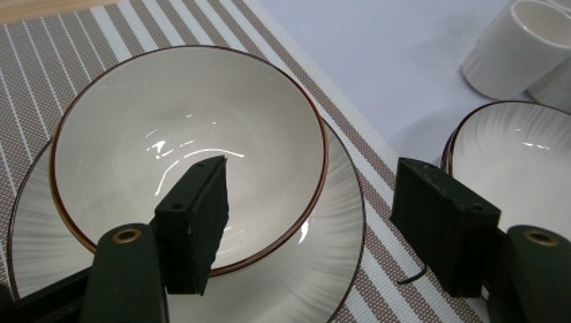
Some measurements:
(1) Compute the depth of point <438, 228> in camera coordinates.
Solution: 0.079 m
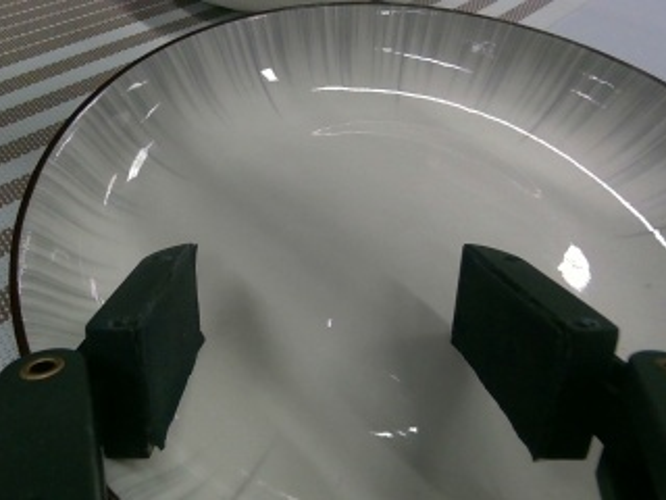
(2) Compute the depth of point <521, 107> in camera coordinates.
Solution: 0.162 m
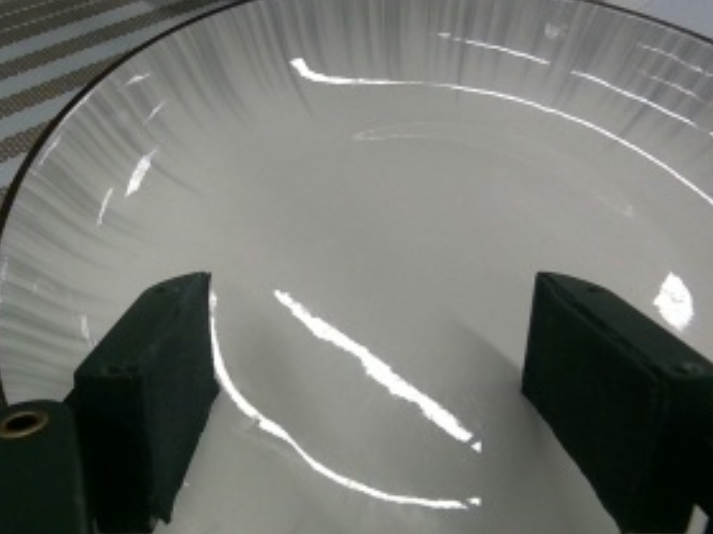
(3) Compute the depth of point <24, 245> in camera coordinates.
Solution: 0.098 m
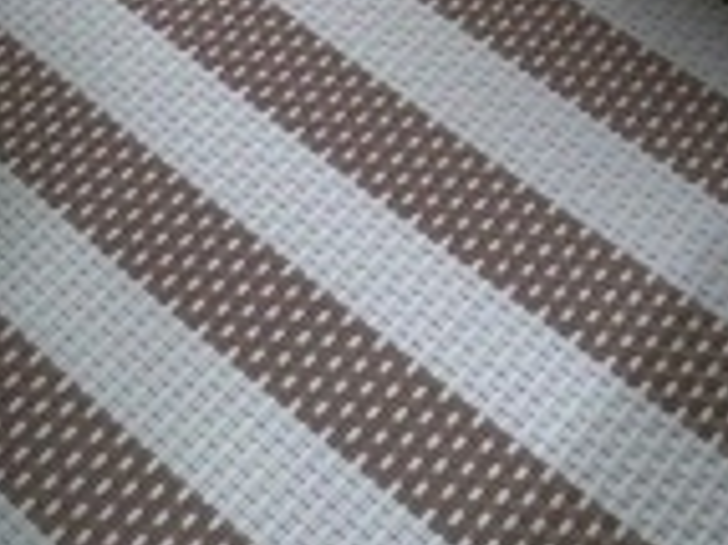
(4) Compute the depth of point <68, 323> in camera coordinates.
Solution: 0.102 m
